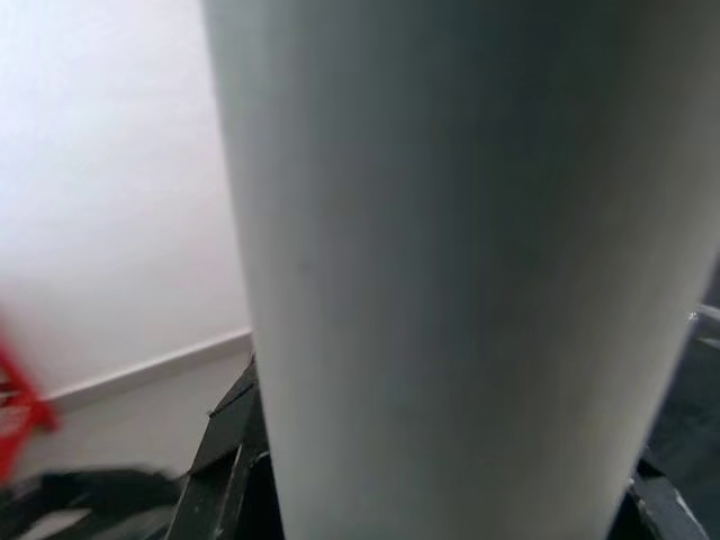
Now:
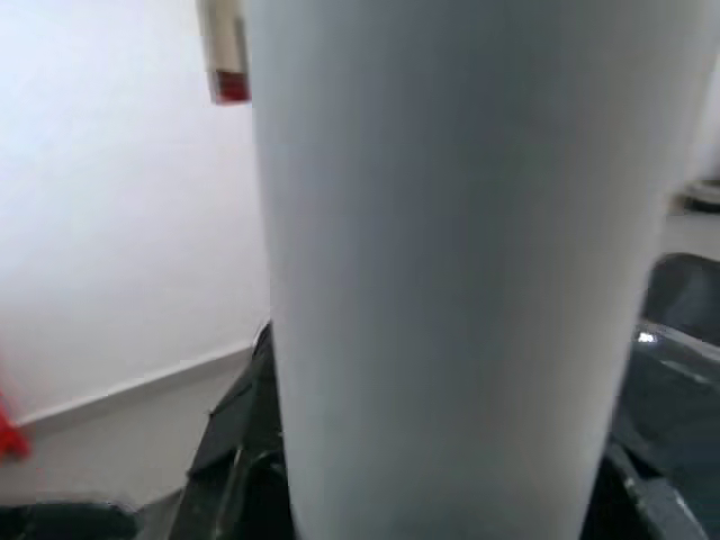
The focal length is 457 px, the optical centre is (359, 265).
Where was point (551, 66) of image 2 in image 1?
out of view
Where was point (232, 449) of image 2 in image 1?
on the gripper
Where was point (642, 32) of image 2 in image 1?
out of view
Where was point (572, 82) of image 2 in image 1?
out of view
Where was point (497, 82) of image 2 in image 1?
out of view
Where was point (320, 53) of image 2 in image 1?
out of view
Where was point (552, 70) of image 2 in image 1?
out of view
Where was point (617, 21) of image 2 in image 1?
out of view
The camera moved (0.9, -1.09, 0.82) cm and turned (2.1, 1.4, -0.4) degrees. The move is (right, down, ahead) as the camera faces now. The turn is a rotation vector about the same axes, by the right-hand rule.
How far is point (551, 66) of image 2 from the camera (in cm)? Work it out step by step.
Same point in image 1: out of view, so can't triangulate
Estimated depth ≈ 3.9 cm
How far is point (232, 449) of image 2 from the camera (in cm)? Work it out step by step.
Same point in image 1: it moves with the camera, so can't triangulate
Estimated depth ≈ 6.2 cm
